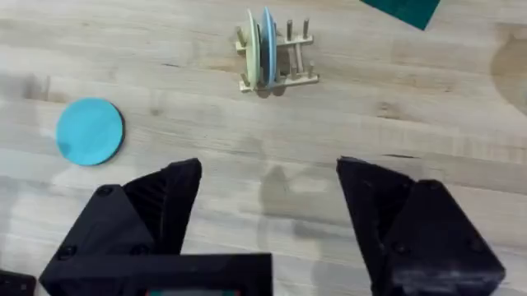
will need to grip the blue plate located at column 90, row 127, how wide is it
11.7 centimeters
